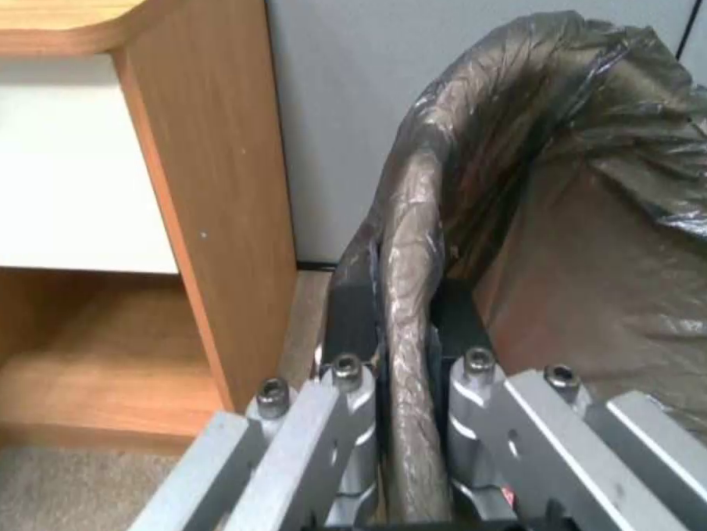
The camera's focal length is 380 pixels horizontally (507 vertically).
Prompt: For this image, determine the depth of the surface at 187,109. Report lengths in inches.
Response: 11.4 in

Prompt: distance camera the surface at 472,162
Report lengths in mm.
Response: 161 mm

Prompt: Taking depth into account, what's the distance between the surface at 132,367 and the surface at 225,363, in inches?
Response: 8.1 in

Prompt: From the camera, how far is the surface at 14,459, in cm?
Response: 48.5 cm

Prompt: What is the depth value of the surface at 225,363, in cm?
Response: 37.4 cm

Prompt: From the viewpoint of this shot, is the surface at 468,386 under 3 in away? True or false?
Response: false

